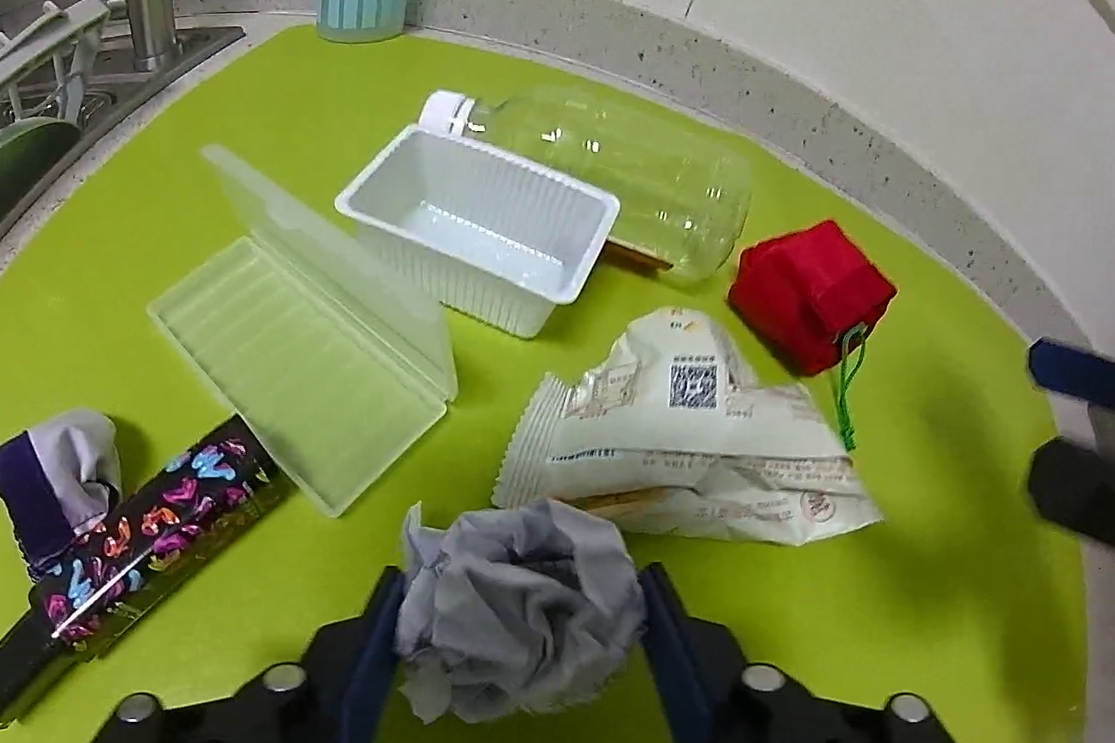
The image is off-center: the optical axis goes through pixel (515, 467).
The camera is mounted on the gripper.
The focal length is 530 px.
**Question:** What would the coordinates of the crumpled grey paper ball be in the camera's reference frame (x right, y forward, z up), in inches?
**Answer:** (0.0, 3.9, -1.3)

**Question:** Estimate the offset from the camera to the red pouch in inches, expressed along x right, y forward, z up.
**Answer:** (4.2, 6.5, 2.2)

